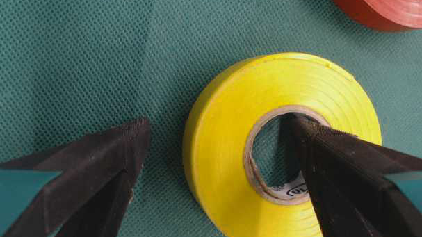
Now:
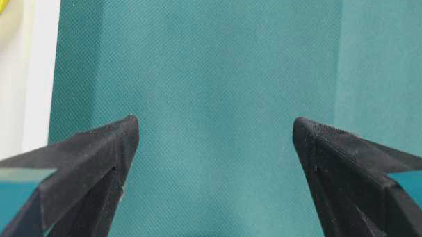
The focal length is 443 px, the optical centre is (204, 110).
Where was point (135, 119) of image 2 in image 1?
moved
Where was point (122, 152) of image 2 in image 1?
on the gripper
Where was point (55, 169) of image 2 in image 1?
on the gripper
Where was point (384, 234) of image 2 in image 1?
on the gripper
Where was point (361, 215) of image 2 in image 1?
on the gripper
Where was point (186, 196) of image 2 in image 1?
out of view
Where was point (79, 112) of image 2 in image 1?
out of view
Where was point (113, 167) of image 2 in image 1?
on the gripper
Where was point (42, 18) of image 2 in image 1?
out of view
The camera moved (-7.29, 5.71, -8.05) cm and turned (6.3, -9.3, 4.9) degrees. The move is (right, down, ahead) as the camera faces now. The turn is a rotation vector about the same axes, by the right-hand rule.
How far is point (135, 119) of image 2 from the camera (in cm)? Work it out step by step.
In image 1: it moved, so can't triangulate
Depth by eye ≈ 16.4 cm
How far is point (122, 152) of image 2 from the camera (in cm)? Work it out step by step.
In image 1: it moves with the camera, so can't triangulate
Depth by eye ≈ 14.9 cm
